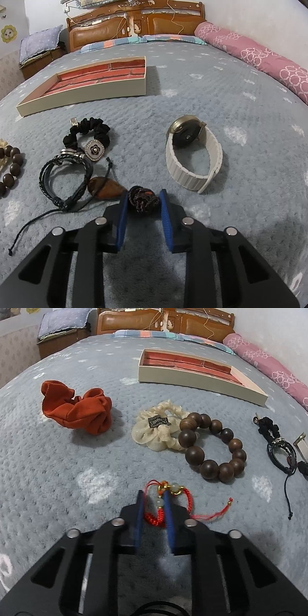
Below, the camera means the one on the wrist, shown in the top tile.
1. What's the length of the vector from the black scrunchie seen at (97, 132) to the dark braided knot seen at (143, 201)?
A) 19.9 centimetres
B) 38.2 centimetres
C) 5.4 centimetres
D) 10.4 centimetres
D
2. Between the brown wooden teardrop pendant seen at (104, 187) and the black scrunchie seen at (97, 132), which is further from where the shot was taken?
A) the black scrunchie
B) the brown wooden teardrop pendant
A
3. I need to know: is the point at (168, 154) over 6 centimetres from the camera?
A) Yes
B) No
A
